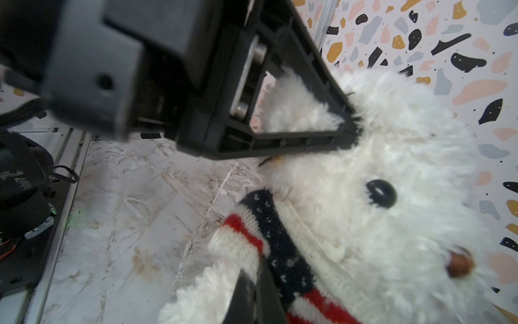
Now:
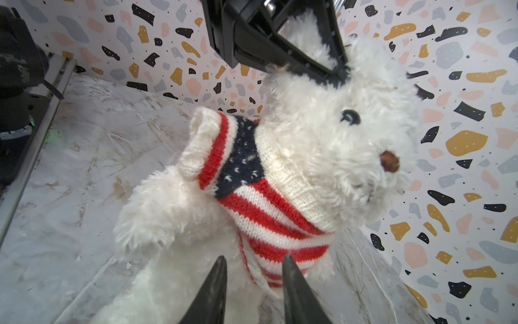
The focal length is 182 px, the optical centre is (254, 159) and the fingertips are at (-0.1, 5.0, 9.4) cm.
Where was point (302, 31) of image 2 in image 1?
[287, 100]
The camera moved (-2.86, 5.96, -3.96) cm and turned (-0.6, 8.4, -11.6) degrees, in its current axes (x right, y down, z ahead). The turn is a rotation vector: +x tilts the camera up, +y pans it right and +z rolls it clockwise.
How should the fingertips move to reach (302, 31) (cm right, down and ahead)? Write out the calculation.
Match in image 1: (287, 100)
Lens distortion: small, but non-square pixels can throw off triangulation
Estimated depth ≈ 12.0 cm
Right of the camera ≈ 3.1 cm
Down from the camera ≈ -7.9 cm
From the fingertips = (right, down, depth) - fingertips = (3.1, -7.9, 12.0) - (-0.1, 5.0, 9.4) = (3.2, -12.9, 2.6) cm
Between the fingers? no
